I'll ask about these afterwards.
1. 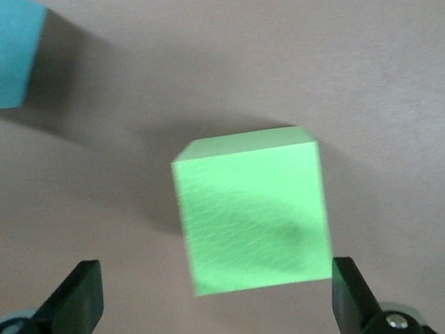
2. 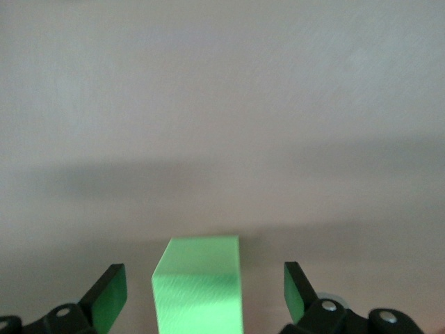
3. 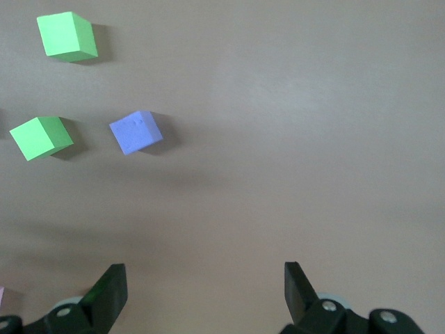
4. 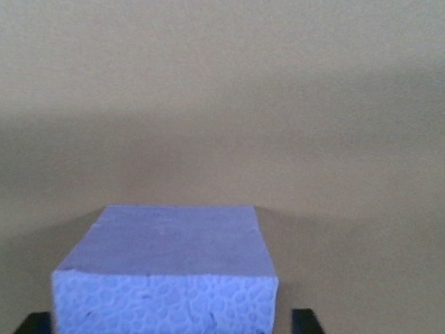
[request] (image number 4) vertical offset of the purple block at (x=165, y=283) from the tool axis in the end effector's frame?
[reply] up 3.2 cm
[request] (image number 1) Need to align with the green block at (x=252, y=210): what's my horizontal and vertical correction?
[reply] right 1.4 cm, up 2.3 cm
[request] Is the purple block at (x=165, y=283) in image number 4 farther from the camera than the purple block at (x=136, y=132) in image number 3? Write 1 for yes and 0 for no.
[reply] 0
